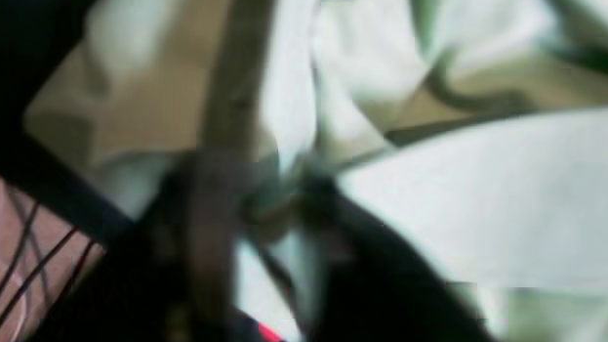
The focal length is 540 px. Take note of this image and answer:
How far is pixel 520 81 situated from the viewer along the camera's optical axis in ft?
0.545

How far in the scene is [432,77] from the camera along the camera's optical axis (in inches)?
6.35

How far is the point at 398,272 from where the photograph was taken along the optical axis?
79mm

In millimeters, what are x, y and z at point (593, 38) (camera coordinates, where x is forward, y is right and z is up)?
(163, 81, 36)

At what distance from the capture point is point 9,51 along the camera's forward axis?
6.74 inches

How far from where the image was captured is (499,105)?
0.166m

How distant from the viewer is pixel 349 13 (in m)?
0.154

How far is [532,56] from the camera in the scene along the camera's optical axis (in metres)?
0.165

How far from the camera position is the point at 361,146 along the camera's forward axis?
0.152 m

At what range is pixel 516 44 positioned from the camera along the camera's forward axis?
16.3 cm

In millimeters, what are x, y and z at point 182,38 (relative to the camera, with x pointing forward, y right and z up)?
(150, -34, 36)
